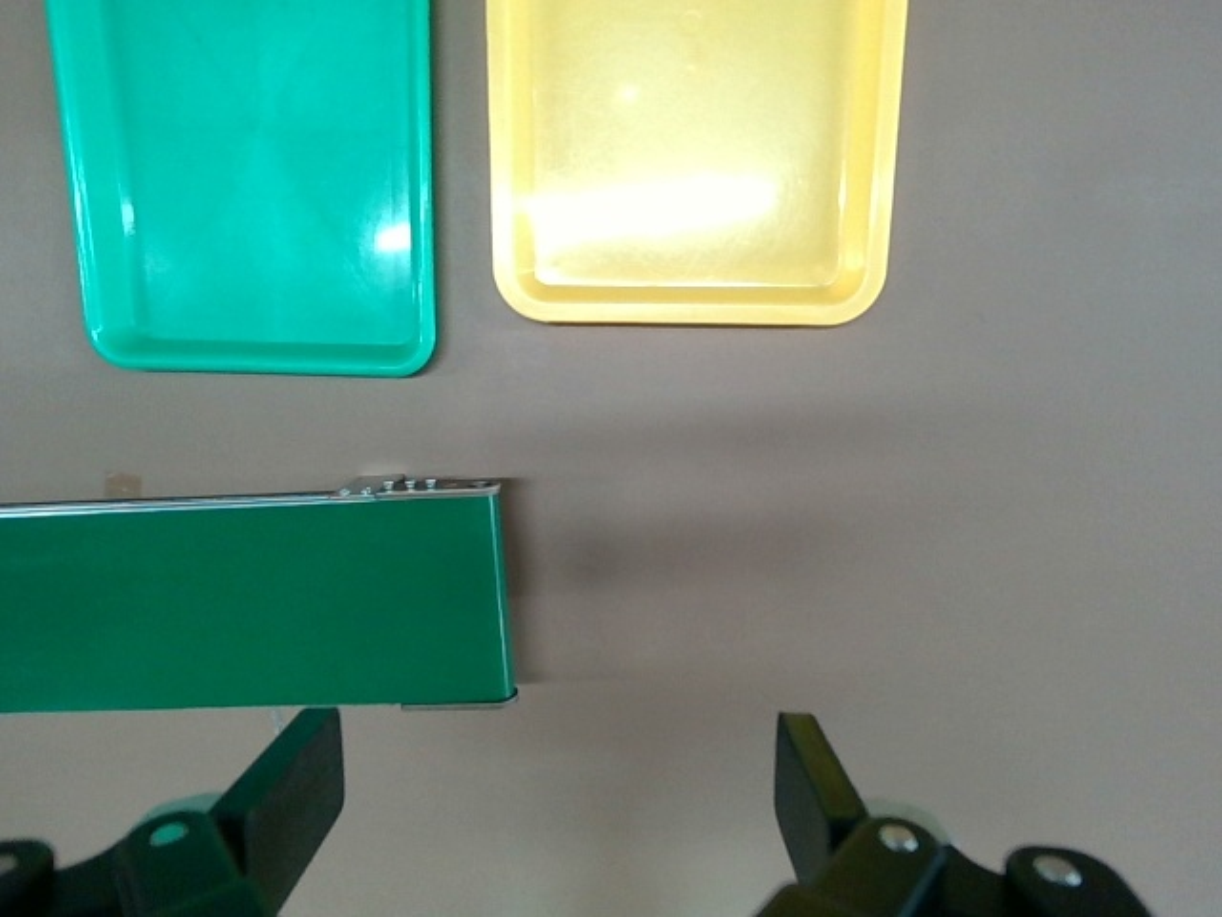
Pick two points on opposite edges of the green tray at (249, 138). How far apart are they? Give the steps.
Real size ≈ 25.1 cm
Edges: (69, 188), (428, 188)
Size in the image = 428 - 69 = 359 px
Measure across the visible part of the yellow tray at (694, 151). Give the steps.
Real size ≈ 26.4 cm
Edges: (493, 162), (894, 162)
Size in the image = 894 - 493 = 401 px
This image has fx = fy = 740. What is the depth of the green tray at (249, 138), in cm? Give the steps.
Depth = focal length · real size / size in the image = 740 · 25.1 / 359 = 51.7 cm
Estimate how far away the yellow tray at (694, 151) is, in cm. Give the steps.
Depth = focal length · real size / size in the image = 740 · 26.4 / 401 = 48.7 cm
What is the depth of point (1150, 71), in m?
0.488
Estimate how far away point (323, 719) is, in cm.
14.0
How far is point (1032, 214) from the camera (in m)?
0.509
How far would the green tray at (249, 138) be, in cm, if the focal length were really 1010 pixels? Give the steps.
Depth = focal length · real size / size in the image = 1010 · 25.1 / 359 = 70.6 cm
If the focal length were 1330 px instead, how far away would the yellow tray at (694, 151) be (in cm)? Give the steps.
Depth = focal length · real size / size in the image = 1330 · 26.4 / 401 = 87.6 cm
